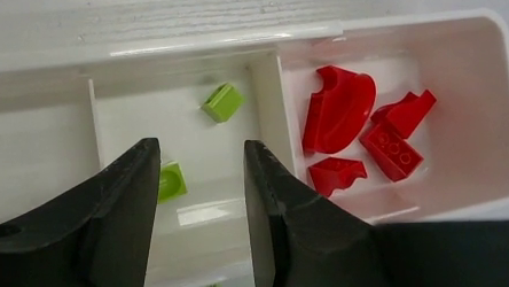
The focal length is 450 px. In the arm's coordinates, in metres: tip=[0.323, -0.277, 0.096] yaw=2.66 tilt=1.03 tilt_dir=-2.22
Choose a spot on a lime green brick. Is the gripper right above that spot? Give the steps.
Lime green brick: at (172, 186)
Where the gripper would land: (170, 151)
Gap right in the picture ≈ -0.001 m
Gap up in the picture ≈ -0.017 m
Picture right, in the arm's axes = (cos(yaw), sin(yaw)) = (cos(2.66), sin(2.66)) = (-0.886, 0.463)
Picture up, in the arm's axes = (-sin(yaw), cos(yaw)) = (-0.463, -0.886)
Move = gap right * picture right + gap up * picture up = -0.001 * (-0.886, 0.463) + (-0.017) * (-0.463, -0.886) = (0.009, 0.015) m
New position = tip + move = (0.323, -0.277) + (0.009, 0.015) = (0.332, -0.262) m
Length of the move = sqrt(0.009^2 + 0.015^2) = 0.017 m
Lined up (within 0.02 m)? 0.017 < 0.02, so yes
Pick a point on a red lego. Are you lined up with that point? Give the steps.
Red lego: at (333, 173)
Where the gripper would land: (170, 151)
Gap right in the picture ≈ 0.083 m
Gap up in the picture ≈ -0.012 m
Picture right, in the arm's axes = (cos(yaw), sin(yaw)) = (cos(2.66), sin(2.66)) = (-0.886, 0.463)
Picture up, in the arm's axes = (-sin(yaw), cos(yaw)) = (-0.463, -0.886)
Move = gap right * picture right + gap up * picture up = 0.083 * (-0.886, 0.463) + (-0.012) * (-0.463, -0.886) = (-0.068, 0.049) m
New position = tip + move = (0.323, -0.277) + (-0.068, 0.049) = (0.255, -0.228) m
Length of the move = sqrt((-0.068)^2 + 0.049^2) = 0.084 m
Lined up (within 0.02 m)? 0.084 >= 0.02, so no
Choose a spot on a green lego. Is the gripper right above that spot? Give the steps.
Green lego: at (224, 102)
Where the gripper would land: (170, 151)
Gap right in the picture ≈ 0.024 m
Gap up in the picture ≈ 0.024 m
Picture right, in the arm's axes = (cos(yaw), sin(yaw)) = (cos(2.66), sin(2.66)) = (-0.886, 0.463)
Picture up, in the arm's axes = (-sin(yaw), cos(yaw)) = (-0.463, -0.886)
Move = gap right * picture right + gap up * picture up = 0.024 * (-0.886, 0.463) + 0.024 * (-0.463, -0.886) = (-0.032, -0.010) m
New position = tip + move = (0.323, -0.277) + (-0.032, -0.010) = (0.291, -0.287) m
Length of the move = sqrt((-0.032)^2 + (-0.010)^2) = 0.034 m
Lined up (within 0.02 m)? 0.034 >= 0.02, so no
